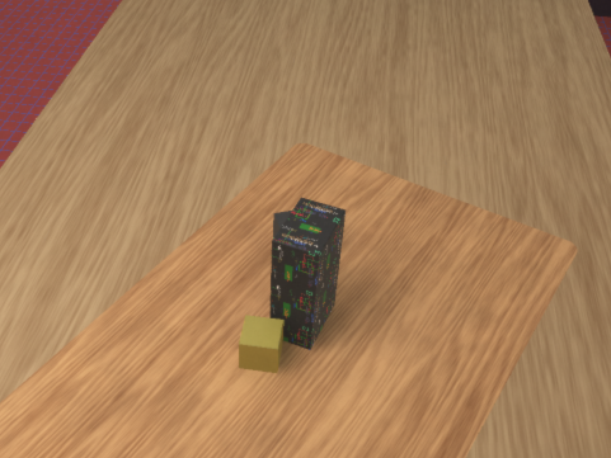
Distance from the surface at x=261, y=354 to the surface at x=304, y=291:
8 centimetres
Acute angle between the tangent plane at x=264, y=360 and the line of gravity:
0°
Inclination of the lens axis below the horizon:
40°
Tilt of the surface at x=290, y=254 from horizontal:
90°
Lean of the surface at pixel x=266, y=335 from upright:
90°
